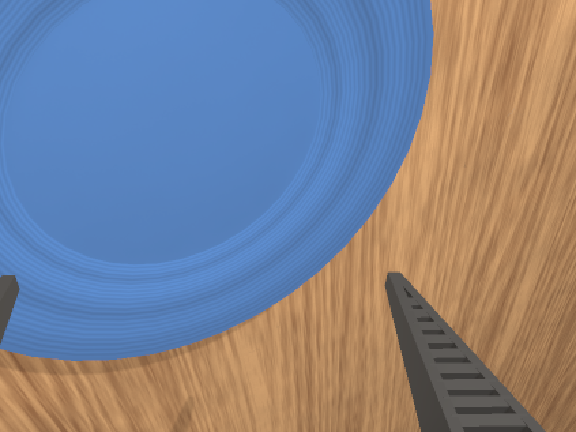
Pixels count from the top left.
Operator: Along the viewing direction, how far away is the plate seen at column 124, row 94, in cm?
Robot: Approximately 18.8 centimetres
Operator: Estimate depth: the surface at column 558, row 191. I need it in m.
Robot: Approximately 0.400 metres
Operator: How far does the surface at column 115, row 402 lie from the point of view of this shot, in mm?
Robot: Approximately 302 millimetres
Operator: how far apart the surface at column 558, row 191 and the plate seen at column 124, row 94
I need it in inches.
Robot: Approximately 13.0 inches
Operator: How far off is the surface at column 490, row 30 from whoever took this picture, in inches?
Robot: Approximately 10.5 inches
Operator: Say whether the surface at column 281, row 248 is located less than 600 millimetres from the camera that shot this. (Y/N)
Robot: Y
